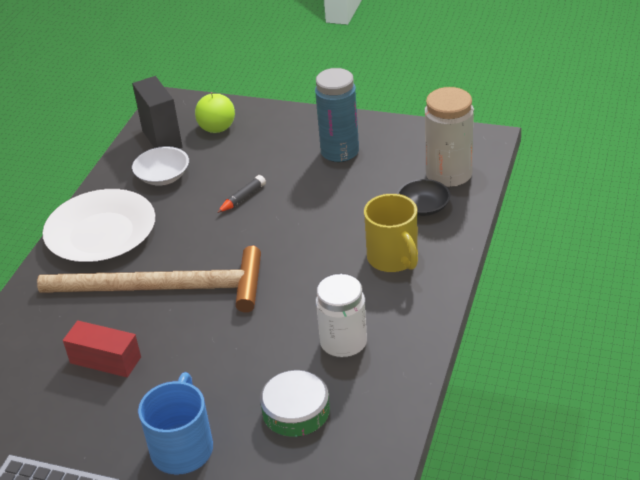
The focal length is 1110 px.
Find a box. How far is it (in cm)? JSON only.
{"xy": [157, 113], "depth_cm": 179.2}
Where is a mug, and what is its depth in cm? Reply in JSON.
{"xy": [391, 240], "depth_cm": 154.6}
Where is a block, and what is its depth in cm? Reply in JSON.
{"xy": [102, 348], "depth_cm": 144.9}
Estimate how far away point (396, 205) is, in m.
1.594
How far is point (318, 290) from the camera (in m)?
1.422
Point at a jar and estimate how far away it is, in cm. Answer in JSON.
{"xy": [341, 315], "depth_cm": 141.1}
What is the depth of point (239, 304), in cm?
153.4
